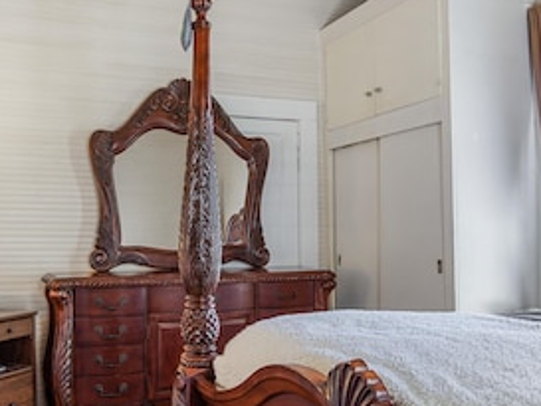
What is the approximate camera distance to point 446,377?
1071 mm

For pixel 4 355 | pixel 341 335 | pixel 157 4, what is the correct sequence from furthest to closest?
pixel 157 4, pixel 4 355, pixel 341 335

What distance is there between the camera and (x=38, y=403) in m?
3.40

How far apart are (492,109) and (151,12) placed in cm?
223

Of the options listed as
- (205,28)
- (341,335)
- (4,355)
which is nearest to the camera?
(341,335)

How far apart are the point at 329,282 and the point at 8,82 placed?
7.74ft

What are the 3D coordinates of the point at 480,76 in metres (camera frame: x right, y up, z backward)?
(1.13, 0.67, -3.40)

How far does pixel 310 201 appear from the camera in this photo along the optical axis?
4.42 m

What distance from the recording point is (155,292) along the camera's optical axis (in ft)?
11.3

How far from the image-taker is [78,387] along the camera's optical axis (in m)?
3.22

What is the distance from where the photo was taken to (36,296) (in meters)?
3.62

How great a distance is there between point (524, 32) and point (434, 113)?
69 cm

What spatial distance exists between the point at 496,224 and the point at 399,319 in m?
1.89

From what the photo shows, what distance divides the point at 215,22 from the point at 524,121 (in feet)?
6.86

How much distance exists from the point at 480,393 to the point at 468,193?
2.48 metres

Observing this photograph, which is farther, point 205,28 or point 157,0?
point 157,0

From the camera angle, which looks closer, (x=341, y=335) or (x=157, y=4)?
(x=341, y=335)

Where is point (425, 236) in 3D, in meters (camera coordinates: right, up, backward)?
(0.88, -0.21, -3.52)

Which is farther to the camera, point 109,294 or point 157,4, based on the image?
point 157,4

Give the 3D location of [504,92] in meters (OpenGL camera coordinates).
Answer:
(1.27, 0.59, -3.46)

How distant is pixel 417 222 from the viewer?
11.8ft

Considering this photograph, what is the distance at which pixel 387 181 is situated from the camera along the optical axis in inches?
152

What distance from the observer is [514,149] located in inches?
136
